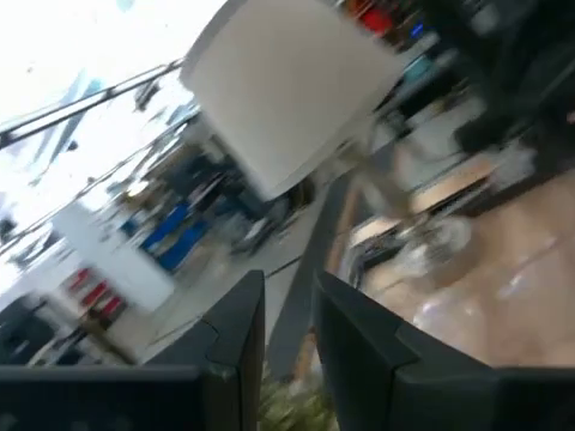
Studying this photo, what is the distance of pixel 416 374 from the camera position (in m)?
0.056

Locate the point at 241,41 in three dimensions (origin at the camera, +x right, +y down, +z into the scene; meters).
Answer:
(-0.055, -0.204, 0.453)

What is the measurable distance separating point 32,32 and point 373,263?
2.852 meters

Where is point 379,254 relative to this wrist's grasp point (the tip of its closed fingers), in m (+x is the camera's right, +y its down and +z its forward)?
(0.176, 0.056, 0.662)

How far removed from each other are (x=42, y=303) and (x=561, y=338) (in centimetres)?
323.4

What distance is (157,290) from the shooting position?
4.790m

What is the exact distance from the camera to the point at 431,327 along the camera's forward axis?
0.544 metres

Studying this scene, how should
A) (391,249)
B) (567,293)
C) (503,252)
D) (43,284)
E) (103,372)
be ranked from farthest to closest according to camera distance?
(43,284)
(391,249)
(503,252)
(567,293)
(103,372)

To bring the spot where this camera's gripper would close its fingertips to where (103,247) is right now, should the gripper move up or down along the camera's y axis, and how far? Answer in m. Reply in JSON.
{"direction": "down", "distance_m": 0.364}

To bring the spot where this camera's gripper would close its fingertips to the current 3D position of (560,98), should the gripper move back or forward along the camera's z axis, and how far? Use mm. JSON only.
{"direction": "forward", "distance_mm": 211}

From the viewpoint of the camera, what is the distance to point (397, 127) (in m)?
1.107

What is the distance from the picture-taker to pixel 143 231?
4795 millimetres

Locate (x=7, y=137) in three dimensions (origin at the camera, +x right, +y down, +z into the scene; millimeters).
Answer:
(-1778, -500, 2308)

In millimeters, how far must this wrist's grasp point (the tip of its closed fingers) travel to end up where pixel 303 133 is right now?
372

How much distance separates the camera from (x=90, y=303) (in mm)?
4377

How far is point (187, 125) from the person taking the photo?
4.594 metres

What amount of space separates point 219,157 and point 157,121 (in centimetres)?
85.4

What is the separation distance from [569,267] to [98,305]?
4.821 metres

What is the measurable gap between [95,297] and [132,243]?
768mm

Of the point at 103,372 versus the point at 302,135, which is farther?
the point at 302,135

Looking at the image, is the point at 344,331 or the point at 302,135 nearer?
the point at 344,331

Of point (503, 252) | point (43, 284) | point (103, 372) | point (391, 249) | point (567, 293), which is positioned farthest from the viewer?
point (43, 284)

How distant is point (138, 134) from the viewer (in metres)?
4.544

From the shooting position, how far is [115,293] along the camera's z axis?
4526 mm

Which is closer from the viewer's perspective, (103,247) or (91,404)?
(91,404)

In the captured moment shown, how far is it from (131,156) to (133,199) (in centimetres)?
53.1

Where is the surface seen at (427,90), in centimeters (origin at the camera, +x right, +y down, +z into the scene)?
(36.1, -32.7, 104.7)
